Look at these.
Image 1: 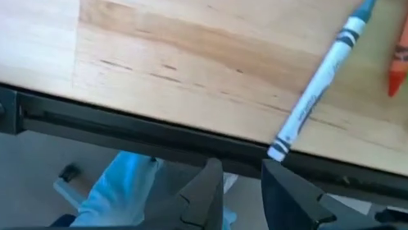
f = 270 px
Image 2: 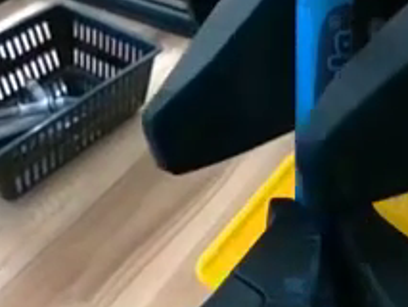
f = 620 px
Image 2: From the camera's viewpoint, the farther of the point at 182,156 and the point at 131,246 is the point at 131,246.
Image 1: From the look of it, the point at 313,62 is 132mm from the camera.
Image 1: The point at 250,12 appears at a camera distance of 127mm.
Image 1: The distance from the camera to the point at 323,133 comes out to 142mm.
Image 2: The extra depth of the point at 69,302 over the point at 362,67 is 270mm.
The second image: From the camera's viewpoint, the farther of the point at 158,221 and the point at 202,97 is the point at 158,221.
